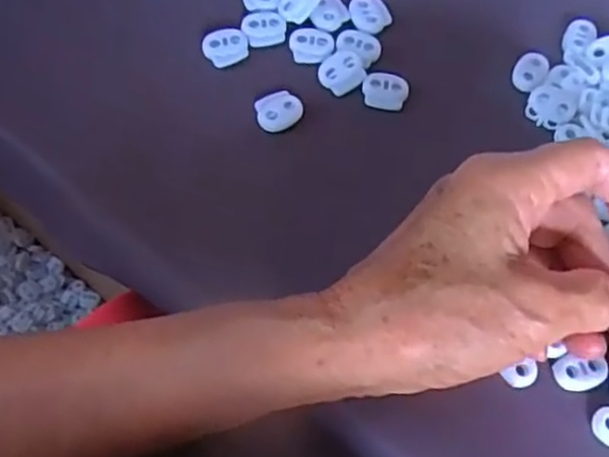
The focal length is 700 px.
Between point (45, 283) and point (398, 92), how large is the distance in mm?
558

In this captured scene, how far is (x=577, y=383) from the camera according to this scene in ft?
0.953

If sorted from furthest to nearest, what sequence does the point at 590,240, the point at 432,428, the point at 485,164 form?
the point at 432,428, the point at 590,240, the point at 485,164

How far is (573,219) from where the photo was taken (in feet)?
0.868

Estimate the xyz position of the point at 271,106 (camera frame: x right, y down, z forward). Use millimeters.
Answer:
(-16, -58, 331)

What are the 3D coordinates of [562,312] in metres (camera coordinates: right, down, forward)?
(0.082, 0.027, 0.225)

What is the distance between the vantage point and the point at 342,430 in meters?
0.287

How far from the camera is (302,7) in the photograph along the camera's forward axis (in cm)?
35.4

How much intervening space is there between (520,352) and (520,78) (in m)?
0.173

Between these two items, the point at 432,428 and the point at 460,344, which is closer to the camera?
the point at 460,344

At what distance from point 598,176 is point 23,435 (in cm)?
21.8

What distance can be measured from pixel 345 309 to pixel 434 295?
0.028 meters

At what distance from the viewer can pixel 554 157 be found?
244 millimetres

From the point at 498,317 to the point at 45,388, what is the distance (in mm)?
150

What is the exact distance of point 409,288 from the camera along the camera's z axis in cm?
22.1

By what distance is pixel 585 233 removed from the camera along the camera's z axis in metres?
0.265

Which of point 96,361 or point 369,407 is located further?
point 369,407

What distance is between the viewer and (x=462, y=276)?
0.223 m

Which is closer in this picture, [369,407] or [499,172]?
[499,172]

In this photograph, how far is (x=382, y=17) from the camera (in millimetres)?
357

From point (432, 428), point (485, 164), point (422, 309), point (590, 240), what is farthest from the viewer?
point (432, 428)

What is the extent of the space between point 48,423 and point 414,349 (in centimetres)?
12.1

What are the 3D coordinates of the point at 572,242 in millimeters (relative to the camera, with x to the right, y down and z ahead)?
(102, 5, 267)
